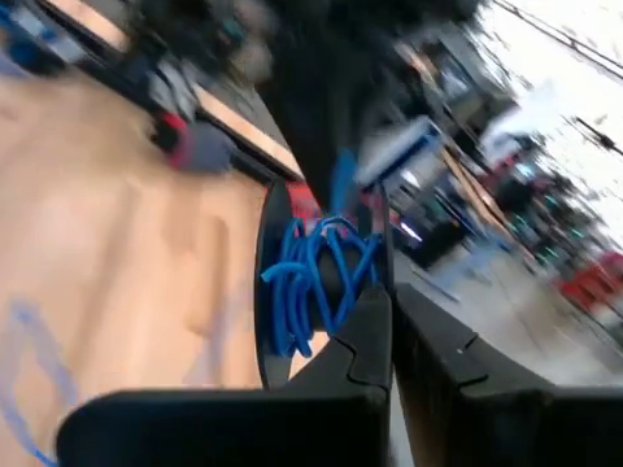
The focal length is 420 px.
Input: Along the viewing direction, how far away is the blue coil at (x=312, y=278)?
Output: 12.4 centimeters
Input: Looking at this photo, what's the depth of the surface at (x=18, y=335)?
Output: 29.6 centimeters
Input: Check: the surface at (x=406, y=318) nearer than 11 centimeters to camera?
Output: yep
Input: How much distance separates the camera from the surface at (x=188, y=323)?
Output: 40.1 centimeters
